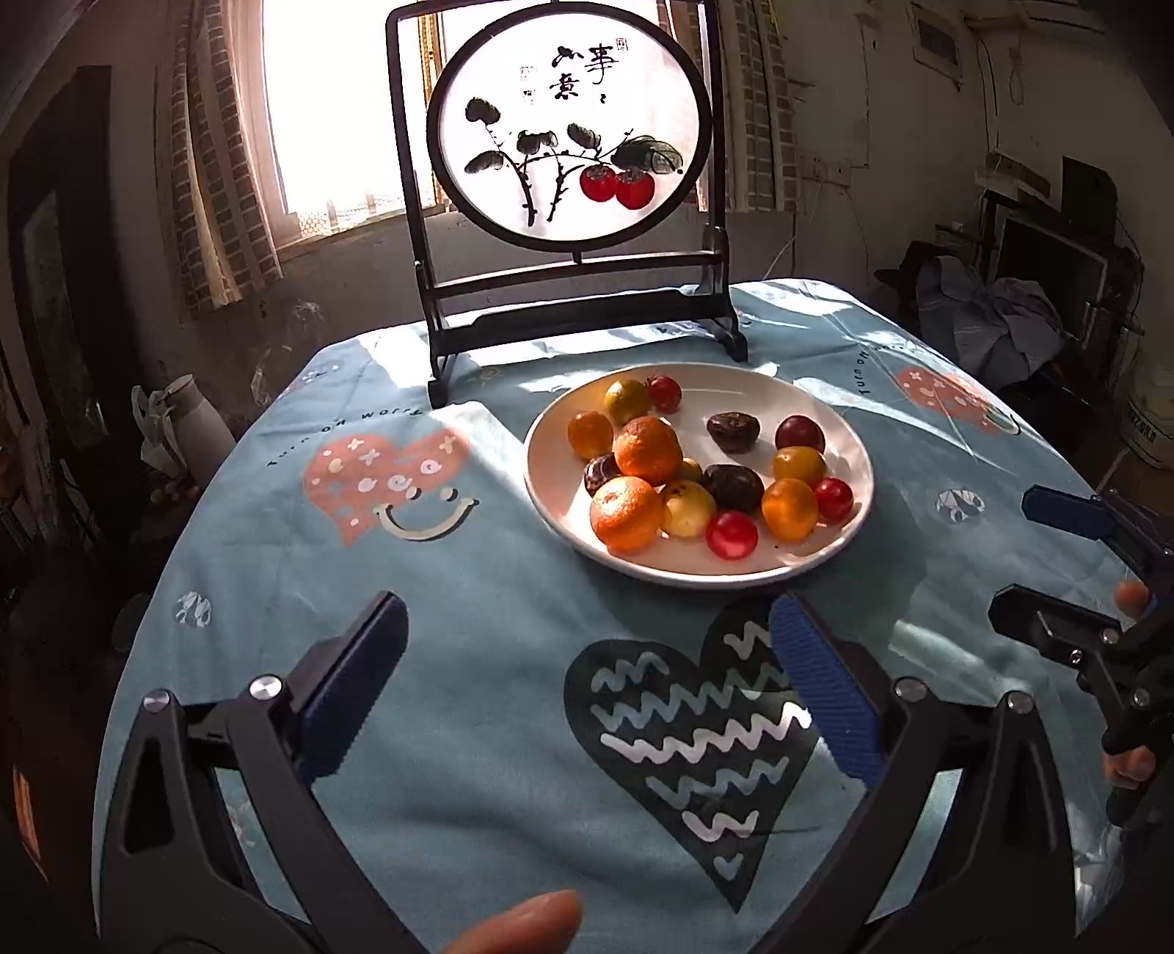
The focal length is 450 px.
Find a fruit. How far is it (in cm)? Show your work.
Position in the image: (625, 508)
Opposite edges: (591, 507), (660, 521)
Apparent span = √((660 - 591)² + (521 - 507)²) = 70 px
Physical span ≈ 4.1 cm
Distance from the camera = focal length × physical span / apparent span = 450 × 4.1 / 70 = 26.4 cm
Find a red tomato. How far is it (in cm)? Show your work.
Position in the image: (731, 534)
Opposite edges: (721, 557), (743, 514)
Apparent span = √((743 - 721)² + (557 - 514)²) = 48 px
Physical span ≈ 2.8 cm
Distance from the camera = focal length × physical span / apparent span = 450 × 2.8 / 48 = 26.2 cm
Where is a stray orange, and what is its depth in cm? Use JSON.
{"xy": [789, 501], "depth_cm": 25.3}
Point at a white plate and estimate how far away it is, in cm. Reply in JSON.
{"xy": [715, 389], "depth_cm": 40.9}
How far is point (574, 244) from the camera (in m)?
0.460
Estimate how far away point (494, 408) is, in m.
0.426
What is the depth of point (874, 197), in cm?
98.1
